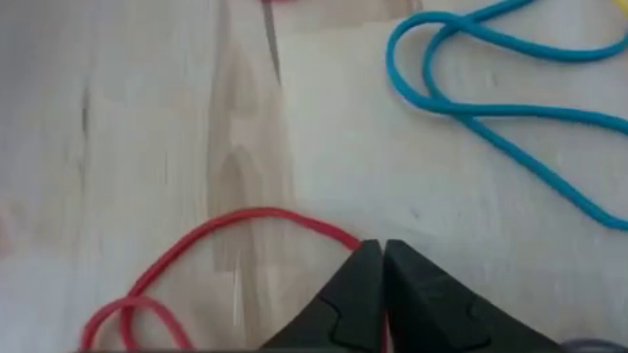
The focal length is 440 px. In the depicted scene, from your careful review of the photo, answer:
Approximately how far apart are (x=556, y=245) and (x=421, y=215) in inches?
1.44

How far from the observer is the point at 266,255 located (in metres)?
0.121

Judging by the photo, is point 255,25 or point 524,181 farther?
point 255,25

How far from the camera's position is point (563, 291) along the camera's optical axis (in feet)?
0.355

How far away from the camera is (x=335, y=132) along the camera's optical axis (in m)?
0.127

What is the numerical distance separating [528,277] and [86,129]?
13.4cm

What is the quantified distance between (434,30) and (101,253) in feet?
0.386

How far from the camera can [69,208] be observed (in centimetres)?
13.3

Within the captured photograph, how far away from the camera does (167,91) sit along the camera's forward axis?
138 mm

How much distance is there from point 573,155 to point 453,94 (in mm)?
38

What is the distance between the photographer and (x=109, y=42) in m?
0.144

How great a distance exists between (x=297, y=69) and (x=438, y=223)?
6.2cm

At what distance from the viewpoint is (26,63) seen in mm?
144

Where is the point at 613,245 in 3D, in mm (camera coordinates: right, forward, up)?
(80, 111, -18)

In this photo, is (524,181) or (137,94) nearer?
(524,181)

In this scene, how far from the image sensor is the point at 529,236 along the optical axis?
0.370 ft

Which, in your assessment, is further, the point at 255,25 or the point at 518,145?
the point at 255,25

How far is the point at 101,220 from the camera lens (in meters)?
0.130

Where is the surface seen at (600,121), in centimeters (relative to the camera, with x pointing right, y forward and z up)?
(8.1, 11.9, 1.6)

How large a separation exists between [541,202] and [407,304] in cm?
6.1

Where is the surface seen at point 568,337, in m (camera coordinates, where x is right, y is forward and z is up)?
(0.064, 0.105, -0.041)
